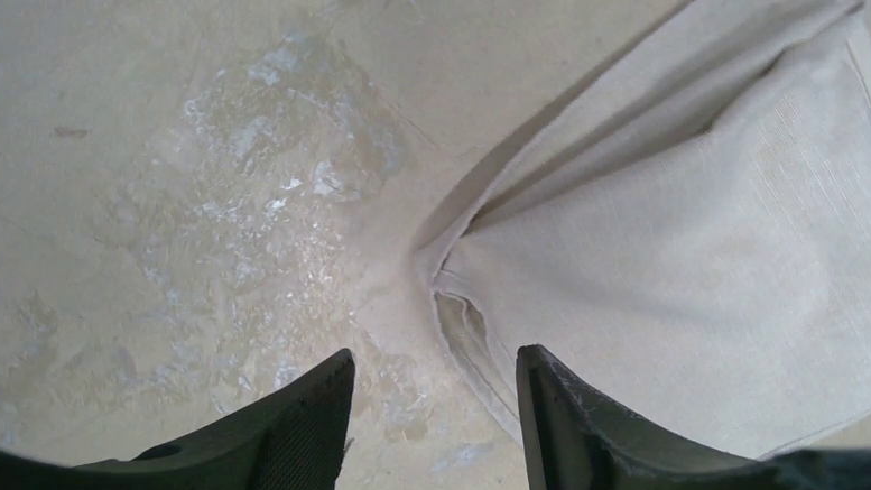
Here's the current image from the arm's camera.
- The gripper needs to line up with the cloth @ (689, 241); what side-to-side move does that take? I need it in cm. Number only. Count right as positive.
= 12.9
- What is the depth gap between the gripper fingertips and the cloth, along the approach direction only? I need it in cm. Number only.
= 10.7
